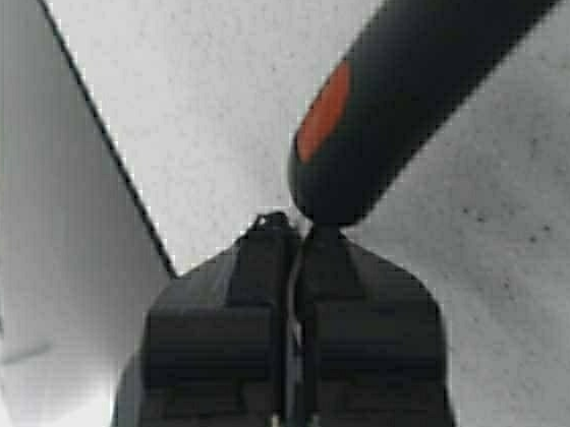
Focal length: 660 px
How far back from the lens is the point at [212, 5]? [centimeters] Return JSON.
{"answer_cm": 13.8}

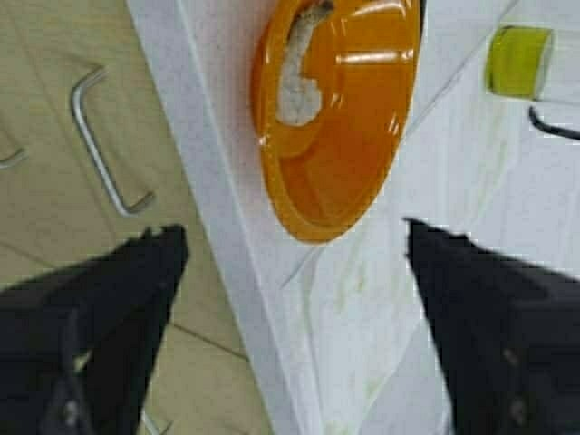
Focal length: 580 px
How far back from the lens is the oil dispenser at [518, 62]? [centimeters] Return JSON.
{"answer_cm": 67.4}

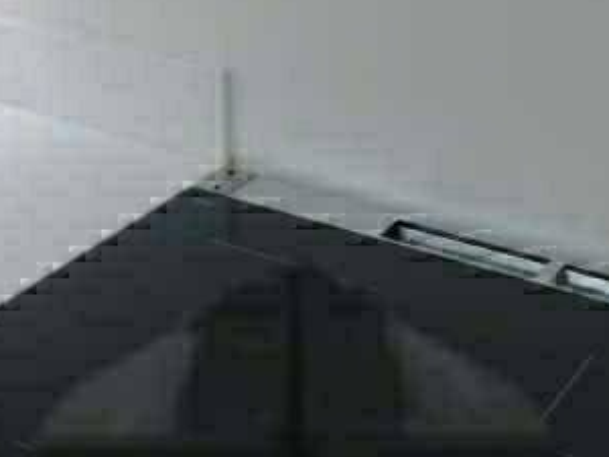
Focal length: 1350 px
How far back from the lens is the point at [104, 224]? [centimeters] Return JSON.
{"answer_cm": 109.9}

